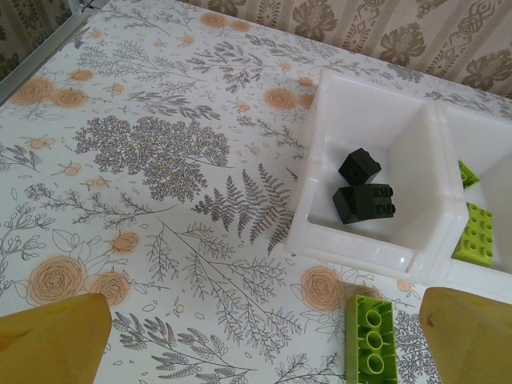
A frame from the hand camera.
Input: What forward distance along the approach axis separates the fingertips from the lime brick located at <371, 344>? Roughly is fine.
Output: Estimated 0.10 meters.
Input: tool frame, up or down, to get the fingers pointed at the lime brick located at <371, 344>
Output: You'd move down.
